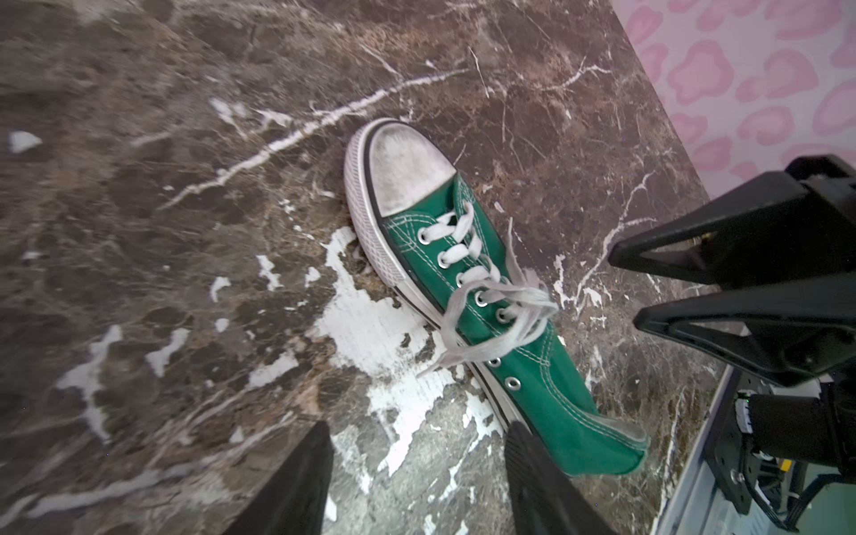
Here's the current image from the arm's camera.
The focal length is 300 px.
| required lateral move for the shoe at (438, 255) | right |
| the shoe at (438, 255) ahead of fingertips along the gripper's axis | 10 centimeters |
